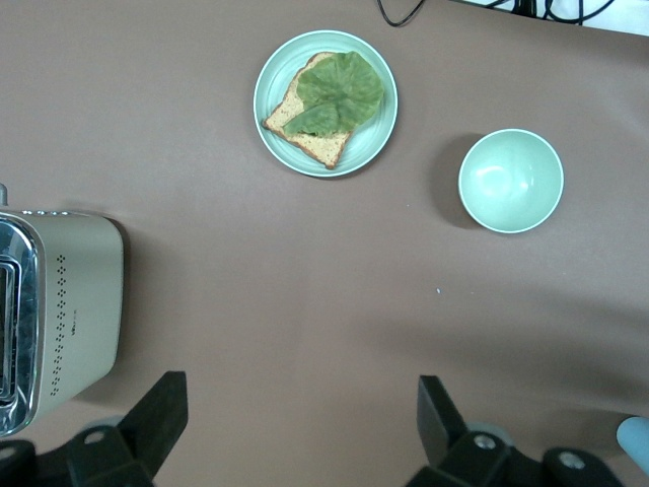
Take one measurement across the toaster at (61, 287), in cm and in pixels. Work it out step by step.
Physical size ~ 23.8 cm
Edges: (61, 211), (61, 403)
Size in pixels = 403 - 211 = 192 px
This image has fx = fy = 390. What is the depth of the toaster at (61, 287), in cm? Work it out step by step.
Distance = focal length * physical size / size in pixels = 390 * 23.8 / 192 = 48.3 cm
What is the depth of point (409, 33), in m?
0.546
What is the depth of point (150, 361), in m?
0.597
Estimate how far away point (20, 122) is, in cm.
57.7
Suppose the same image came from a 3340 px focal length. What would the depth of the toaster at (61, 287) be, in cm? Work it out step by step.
Distance = focal length * physical size / size in pixels = 3340 * 23.8 / 192 = 414.0 cm
